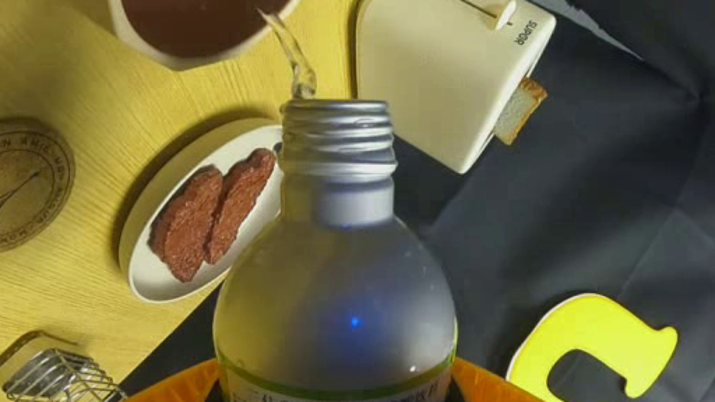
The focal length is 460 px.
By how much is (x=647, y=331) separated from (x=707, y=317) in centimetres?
16.7

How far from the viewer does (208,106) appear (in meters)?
0.289

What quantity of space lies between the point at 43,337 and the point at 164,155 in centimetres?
17.5

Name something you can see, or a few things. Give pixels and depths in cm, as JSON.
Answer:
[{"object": "frosted bottle", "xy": [333, 293], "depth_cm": 9.3}]

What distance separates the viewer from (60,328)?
0.274 metres

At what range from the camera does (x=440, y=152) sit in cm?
49.1

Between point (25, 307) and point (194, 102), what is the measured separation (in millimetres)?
193

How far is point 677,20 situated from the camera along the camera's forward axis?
0.667m

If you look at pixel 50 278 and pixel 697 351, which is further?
pixel 697 351

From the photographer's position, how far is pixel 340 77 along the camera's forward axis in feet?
1.458

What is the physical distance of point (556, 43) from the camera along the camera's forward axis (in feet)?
2.654

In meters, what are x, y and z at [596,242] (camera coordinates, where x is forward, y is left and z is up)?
(0.686, -0.398, -0.081)

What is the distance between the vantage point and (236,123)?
0.306 meters

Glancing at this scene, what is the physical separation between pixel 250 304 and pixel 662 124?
37.18 inches

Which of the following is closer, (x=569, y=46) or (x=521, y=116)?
(x=521, y=116)

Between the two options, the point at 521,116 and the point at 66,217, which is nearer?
the point at 66,217

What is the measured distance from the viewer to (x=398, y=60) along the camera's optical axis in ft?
1.310

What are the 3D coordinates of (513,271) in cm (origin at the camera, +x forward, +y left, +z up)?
(66.7, -23.9, -12.5)
